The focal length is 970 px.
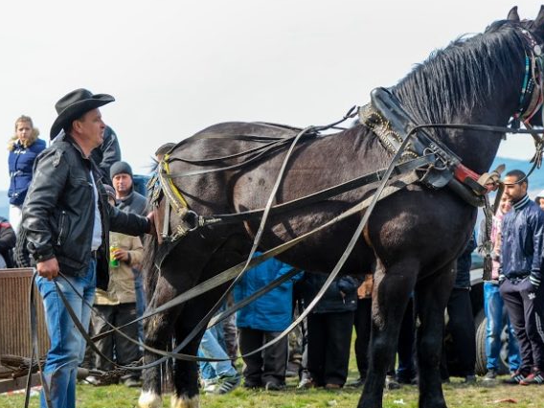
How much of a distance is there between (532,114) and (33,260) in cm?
355

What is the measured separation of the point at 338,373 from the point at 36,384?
361 centimetres

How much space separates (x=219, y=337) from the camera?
11.0 meters

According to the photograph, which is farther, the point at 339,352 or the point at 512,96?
the point at 339,352

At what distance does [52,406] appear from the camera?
5.96m

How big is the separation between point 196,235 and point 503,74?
2452mm

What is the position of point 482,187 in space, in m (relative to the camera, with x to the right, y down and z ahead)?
(1.37, -0.11, 6.27)

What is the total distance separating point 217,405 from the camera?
8.77m

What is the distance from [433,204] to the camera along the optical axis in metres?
6.25

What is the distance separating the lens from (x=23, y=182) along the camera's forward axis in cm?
1137

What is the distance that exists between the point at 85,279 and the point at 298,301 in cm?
452

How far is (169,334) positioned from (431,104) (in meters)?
2.58

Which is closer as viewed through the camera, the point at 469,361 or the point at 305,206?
the point at 305,206

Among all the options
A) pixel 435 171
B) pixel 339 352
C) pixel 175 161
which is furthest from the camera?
pixel 339 352

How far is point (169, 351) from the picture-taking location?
7.49m

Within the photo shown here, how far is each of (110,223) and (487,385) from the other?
17.0ft

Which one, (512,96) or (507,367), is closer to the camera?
(512,96)

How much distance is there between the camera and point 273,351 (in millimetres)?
10043

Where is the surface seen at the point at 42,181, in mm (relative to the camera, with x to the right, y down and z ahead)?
(-1396, -137, 5933)

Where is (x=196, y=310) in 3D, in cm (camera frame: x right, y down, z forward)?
(-58, 83, 750)

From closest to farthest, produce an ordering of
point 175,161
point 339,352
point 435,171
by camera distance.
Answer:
point 435,171 → point 175,161 → point 339,352

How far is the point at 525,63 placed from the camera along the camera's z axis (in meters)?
6.71

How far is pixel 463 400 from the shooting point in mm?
8864
